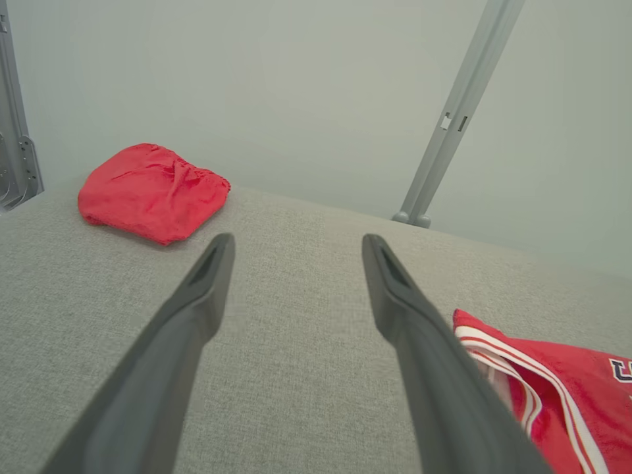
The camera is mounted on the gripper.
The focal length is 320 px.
How far away from the viewer does the jersey @ 592,402 sit? No need to be exact. 26 centimetres
Please give distance of the spot at 177,108 from the jersey @ 592,402. No need to be exact. 76 centimetres
From this vantage point, how far off is the spot at 366,428? No need to be exact. 23 centimetres
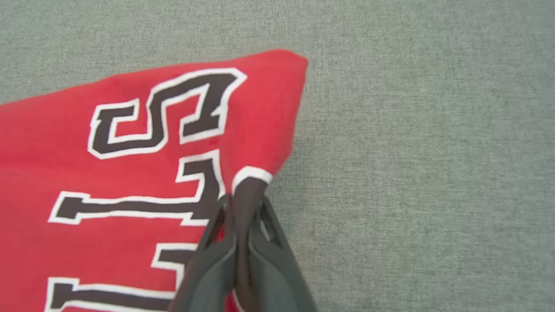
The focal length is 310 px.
How far away from the viewer does the garment @ 17,205 sit? No need to be exact. 13 centimetres
Please give distance of the spot at 399,263 from the garment @ 17,205. No need to be exact. 18 centimetres
From this vantage point, how far off is the spot at 399,263? No need to be exact. 14 centimetres
